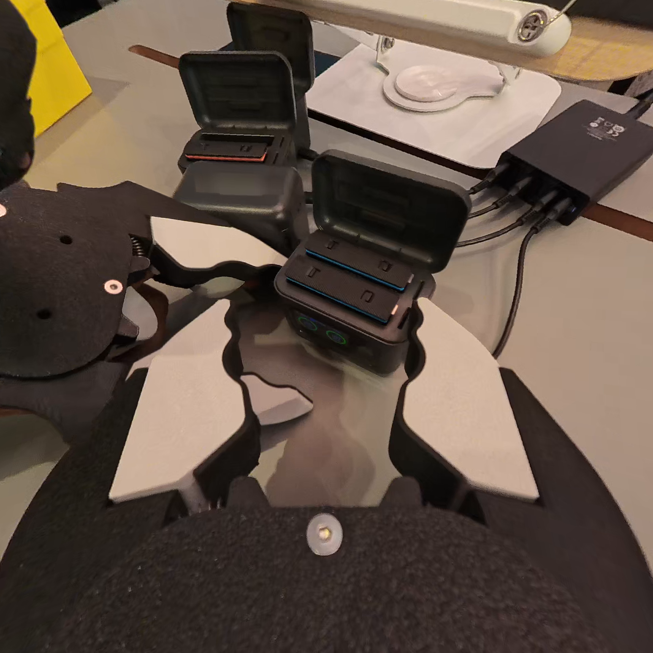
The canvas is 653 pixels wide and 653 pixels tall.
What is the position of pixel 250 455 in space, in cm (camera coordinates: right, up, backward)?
(-1.9, -3.1, -7.5)

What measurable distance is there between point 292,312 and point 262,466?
0.276 feet

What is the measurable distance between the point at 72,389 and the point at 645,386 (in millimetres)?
272

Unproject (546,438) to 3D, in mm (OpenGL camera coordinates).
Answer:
(49, -25, -70)

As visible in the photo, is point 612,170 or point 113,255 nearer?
point 113,255

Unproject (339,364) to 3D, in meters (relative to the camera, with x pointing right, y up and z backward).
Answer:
(0.007, -0.022, -0.188)

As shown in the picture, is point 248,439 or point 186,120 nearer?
point 248,439

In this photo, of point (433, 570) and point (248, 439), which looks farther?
point (248, 439)

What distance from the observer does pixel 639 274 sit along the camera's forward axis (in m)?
0.20

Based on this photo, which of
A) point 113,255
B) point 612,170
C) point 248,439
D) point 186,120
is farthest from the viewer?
point 186,120

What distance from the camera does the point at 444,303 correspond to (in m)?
0.20

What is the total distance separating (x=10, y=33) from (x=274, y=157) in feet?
0.56

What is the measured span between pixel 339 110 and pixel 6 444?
368 mm

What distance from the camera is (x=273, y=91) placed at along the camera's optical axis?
20.4cm

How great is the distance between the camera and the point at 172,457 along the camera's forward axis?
6.5cm

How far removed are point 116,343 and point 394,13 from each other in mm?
224

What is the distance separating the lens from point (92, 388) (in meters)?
0.11

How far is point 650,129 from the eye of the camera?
0.23 m

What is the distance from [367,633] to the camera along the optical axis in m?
0.04

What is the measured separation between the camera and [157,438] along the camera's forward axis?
0.227ft

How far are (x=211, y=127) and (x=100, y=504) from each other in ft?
0.82

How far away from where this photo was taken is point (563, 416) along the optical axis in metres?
0.17

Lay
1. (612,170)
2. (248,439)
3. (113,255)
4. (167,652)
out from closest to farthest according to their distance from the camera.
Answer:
(167,652)
(248,439)
(113,255)
(612,170)
